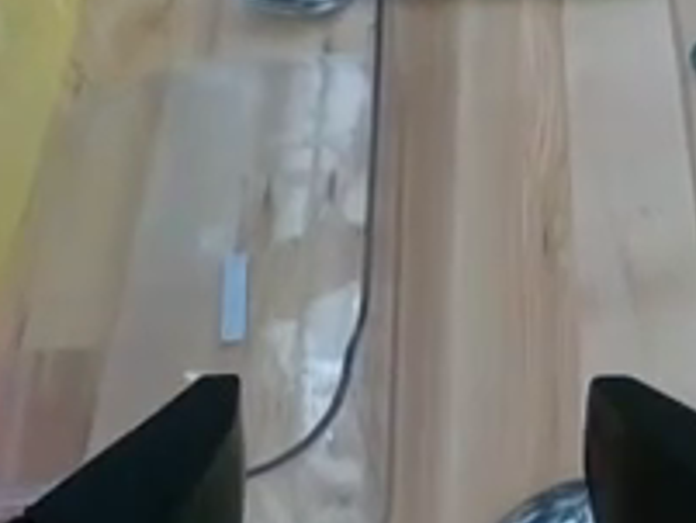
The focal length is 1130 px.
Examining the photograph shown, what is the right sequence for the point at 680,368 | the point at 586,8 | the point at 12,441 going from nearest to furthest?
the point at 680,368 < the point at 12,441 < the point at 586,8

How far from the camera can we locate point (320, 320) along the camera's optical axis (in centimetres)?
41.0

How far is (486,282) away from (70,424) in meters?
0.159

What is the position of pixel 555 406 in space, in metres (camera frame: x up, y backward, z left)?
(-0.048, -0.373, -0.068)

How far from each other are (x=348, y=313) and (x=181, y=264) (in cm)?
7.2

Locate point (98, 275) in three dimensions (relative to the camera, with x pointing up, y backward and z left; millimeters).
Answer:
(-5, -442, 99)

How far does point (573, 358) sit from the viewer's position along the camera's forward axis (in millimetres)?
382

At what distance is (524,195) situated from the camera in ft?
1.388

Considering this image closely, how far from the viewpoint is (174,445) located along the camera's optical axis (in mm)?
89

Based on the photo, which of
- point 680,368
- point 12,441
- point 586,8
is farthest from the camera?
point 586,8

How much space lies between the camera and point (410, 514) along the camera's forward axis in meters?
0.363

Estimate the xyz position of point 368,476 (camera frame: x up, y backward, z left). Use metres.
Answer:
(-0.071, -0.373, -0.006)

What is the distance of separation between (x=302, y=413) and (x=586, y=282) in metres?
0.109

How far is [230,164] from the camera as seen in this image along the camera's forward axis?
45.9cm

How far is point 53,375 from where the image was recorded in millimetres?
419

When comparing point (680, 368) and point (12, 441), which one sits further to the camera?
point (12, 441)

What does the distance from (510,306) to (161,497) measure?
1.072 ft

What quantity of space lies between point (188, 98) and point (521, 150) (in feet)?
0.486

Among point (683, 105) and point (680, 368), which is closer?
point (680, 368)

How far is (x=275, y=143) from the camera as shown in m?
0.462

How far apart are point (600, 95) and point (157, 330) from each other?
0.195 m

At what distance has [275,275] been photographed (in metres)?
0.425
